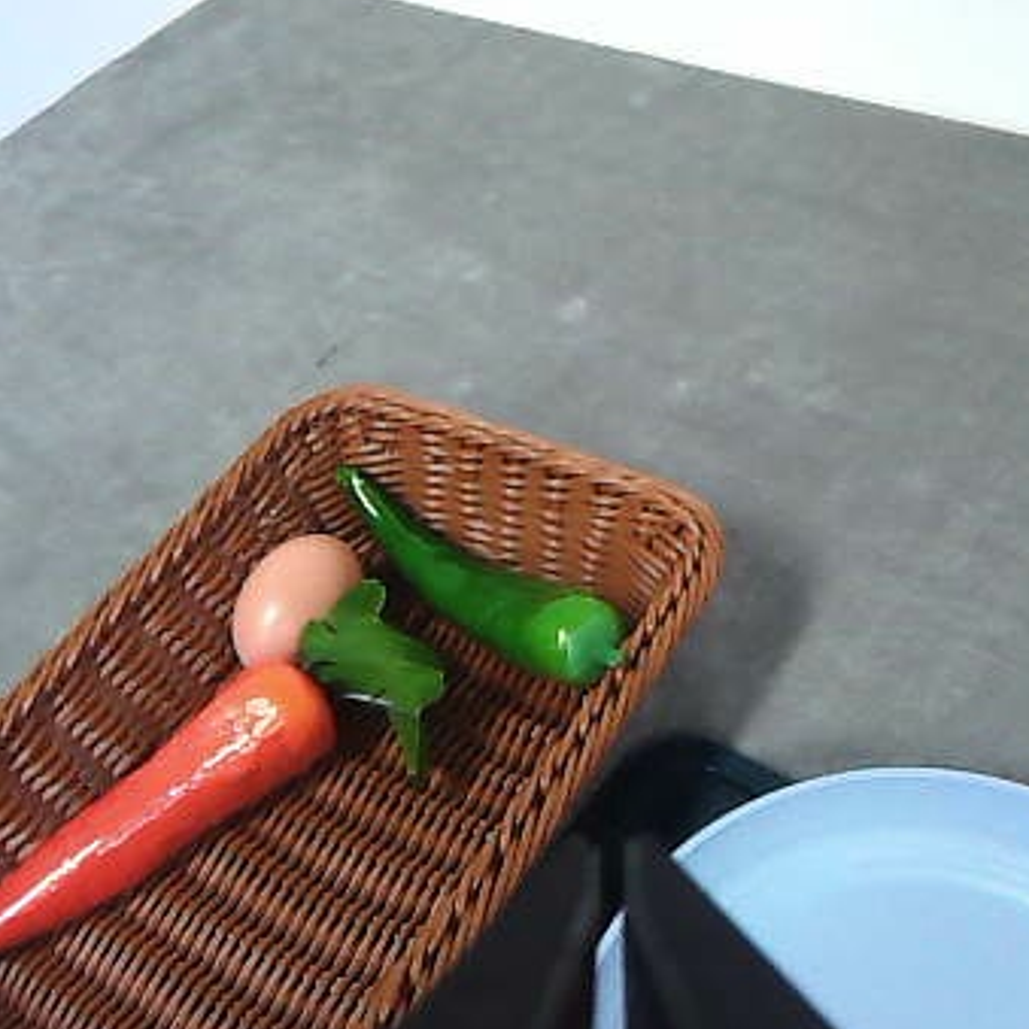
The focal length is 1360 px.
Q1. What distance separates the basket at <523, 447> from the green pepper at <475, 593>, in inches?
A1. 2.3in

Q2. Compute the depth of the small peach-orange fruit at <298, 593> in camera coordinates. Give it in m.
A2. 0.484m

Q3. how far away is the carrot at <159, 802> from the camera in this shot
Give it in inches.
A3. 17.6in

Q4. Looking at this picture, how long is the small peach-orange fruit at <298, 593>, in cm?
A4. 5.5cm

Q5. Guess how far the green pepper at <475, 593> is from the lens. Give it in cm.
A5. 48.3cm

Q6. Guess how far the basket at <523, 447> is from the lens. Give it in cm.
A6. 50.3cm

